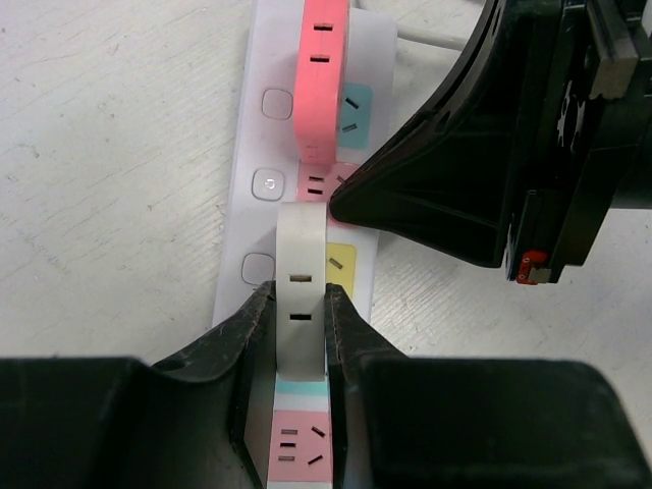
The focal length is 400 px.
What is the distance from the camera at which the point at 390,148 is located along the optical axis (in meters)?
0.17

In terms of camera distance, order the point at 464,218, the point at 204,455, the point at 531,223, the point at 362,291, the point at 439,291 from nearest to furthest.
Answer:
the point at 204,455, the point at 531,223, the point at 464,218, the point at 362,291, the point at 439,291

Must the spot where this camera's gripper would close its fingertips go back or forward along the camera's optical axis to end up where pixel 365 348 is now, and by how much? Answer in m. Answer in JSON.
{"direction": "back", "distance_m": 0.064}

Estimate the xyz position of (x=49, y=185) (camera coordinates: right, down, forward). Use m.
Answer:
(-0.143, -0.033, 0.210)

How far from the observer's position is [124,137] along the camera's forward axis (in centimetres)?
21.8

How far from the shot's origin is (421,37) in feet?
0.82

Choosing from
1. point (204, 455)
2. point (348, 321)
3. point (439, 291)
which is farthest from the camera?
point (439, 291)

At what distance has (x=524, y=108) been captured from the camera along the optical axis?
4.37 inches

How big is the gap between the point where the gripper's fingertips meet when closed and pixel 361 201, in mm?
56

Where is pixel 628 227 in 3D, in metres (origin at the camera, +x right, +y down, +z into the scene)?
(0.211, -0.014, 0.269)

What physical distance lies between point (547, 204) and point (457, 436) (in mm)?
116

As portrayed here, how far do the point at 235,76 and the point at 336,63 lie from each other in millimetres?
101

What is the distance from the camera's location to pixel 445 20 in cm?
25.3

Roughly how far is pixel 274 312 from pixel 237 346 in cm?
2.6

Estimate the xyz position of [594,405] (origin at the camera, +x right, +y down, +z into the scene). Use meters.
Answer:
(0.023, 0.013, 0.033)

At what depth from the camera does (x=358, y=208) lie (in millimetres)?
187

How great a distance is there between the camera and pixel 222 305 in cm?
21.4

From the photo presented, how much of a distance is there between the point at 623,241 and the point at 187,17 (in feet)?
1.02

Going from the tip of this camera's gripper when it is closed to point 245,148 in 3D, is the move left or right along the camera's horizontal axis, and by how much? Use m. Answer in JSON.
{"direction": "left", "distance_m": 0.034}

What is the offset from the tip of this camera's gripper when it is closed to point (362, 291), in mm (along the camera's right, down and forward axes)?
(28, 6, 59)

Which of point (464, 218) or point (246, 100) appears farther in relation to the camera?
point (246, 100)

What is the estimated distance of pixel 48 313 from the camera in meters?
0.21

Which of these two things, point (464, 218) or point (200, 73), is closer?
point (464, 218)

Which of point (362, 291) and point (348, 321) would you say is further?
point (362, 291)

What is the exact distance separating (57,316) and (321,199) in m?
0.15

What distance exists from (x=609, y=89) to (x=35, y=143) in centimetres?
24.8

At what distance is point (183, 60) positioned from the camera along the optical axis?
22.5 cm
